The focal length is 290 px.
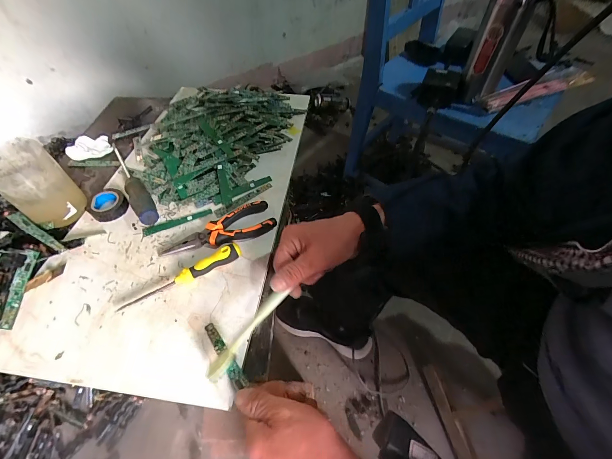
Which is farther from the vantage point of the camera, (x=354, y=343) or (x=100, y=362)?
(x=354, y=343)

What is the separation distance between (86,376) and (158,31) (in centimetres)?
121.8

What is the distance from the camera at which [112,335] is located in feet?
1.091

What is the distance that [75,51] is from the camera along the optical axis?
0.959 m

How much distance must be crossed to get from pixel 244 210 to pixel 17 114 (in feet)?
3.525

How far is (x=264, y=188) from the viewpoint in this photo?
46.8cm

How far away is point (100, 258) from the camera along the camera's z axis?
39.1cm

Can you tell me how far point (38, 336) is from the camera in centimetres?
32.7

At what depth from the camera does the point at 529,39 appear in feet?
1.694

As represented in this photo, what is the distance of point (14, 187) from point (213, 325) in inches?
11.94

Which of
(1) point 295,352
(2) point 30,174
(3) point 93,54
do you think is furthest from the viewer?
(3) point 93,54

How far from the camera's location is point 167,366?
1.027ft

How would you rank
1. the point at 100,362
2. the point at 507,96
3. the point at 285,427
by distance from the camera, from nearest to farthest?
the point at 285,427, the point at 100,362, the point at 507,96

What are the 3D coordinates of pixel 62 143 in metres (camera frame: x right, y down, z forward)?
(-0.874, -0.309, 1.044)

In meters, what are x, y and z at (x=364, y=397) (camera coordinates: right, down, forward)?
(0.133, 0.385, 0.669)

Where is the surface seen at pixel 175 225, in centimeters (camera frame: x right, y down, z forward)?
(-19.1, -0.6, 42.6)

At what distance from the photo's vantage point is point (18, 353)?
12.43 inches

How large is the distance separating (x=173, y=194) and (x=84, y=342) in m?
0.222

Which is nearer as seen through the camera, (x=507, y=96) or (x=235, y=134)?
(x=235, y=134)

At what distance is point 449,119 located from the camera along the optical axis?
0.575 metres

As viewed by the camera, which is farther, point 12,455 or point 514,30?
point 12,455

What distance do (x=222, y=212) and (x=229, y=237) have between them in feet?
0.191

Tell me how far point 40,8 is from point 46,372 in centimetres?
108.1
